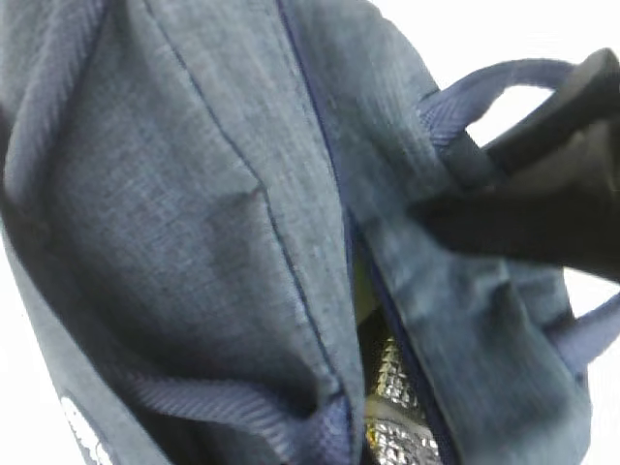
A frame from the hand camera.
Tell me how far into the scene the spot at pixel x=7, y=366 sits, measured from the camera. It's roughly 24.4 centimeters from the lens.
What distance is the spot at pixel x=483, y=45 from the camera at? Estimated at 35.6 centimeters.
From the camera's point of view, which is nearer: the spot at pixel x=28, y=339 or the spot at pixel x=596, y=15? Closer: the spot at pixel x=28, y=339
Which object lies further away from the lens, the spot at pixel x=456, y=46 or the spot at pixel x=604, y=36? My answer is the spot at pixel x=604, y=36.
